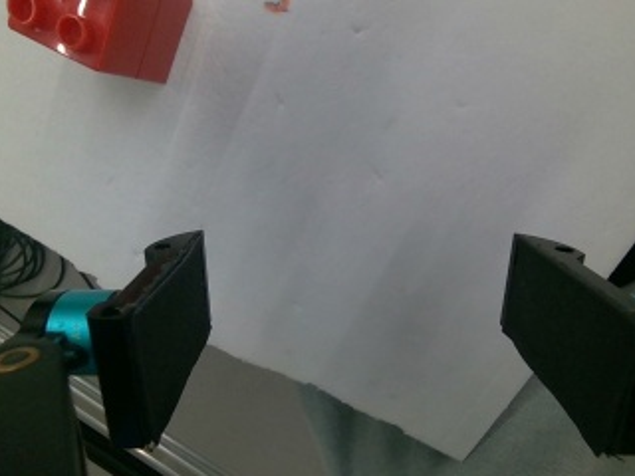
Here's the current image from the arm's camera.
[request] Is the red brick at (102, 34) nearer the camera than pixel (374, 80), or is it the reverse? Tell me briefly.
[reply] The red brick at (102, 34) is closer to the camera.
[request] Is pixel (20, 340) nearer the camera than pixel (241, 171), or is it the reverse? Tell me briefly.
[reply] Pixel (20, 340) is closer to the camera.
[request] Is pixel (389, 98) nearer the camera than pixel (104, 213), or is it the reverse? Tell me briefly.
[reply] Pixel (389, 98) is closer to the camera.
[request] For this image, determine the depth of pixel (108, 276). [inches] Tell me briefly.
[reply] Somewhere near 7.1 inches.
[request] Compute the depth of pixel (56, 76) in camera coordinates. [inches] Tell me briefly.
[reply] 6.4 inches, roughly.
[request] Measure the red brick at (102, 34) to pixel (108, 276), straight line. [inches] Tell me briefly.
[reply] I get 3.9 inches.
